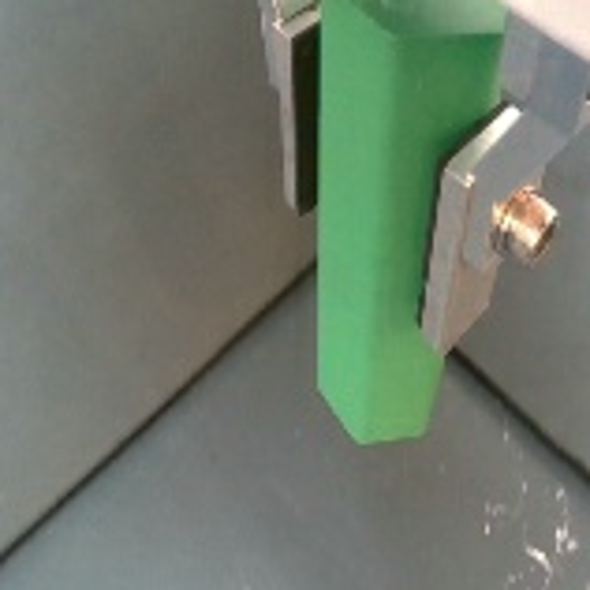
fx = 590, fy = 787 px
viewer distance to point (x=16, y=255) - 27.9 cm
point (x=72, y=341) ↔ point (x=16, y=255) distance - 3.8 cm
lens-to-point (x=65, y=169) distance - 29.0 cm
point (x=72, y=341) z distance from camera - 28.9 cm
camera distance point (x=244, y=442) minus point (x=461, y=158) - 17.9 cm
